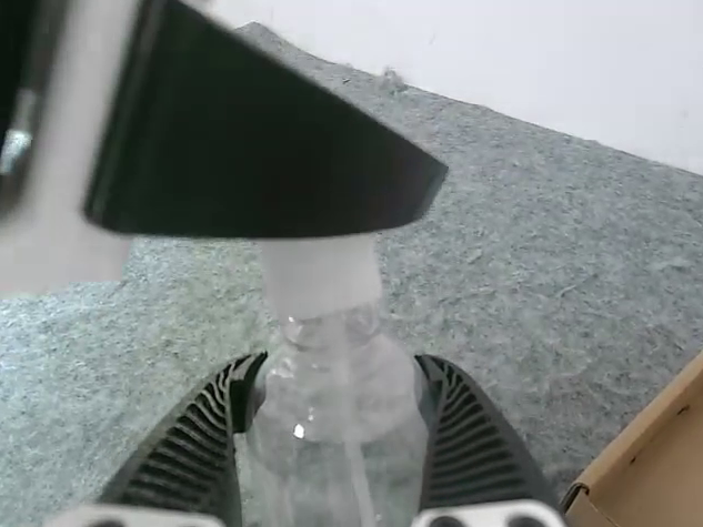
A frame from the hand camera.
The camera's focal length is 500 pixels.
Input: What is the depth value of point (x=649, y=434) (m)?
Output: 0.202 meters.
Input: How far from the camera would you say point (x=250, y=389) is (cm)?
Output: 10.7 centimeters.
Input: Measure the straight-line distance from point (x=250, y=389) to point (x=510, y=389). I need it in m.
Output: 0.186 meters.
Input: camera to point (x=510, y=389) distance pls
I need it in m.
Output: 0.256 meters.
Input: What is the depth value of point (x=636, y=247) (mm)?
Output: 327 millimeters.
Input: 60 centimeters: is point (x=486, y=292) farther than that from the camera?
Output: No.
